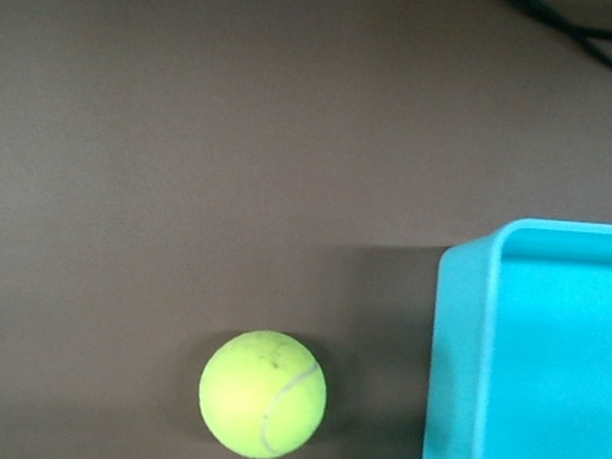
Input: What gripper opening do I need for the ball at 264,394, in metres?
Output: ~0.06 metres
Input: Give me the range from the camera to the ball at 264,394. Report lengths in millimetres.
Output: ~261 millimetres
